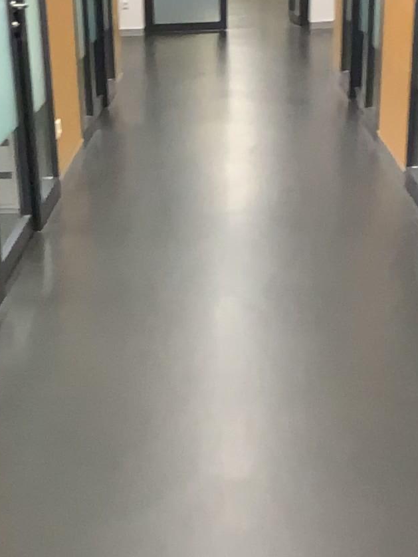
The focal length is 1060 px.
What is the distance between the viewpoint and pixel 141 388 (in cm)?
329

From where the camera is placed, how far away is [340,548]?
2.45 metres

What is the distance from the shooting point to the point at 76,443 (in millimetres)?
2958

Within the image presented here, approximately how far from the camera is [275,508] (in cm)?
262

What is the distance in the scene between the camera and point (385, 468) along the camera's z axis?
2.79 m

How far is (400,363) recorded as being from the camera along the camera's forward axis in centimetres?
339

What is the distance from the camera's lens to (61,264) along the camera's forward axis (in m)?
4.48

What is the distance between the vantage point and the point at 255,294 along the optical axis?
4.04 m
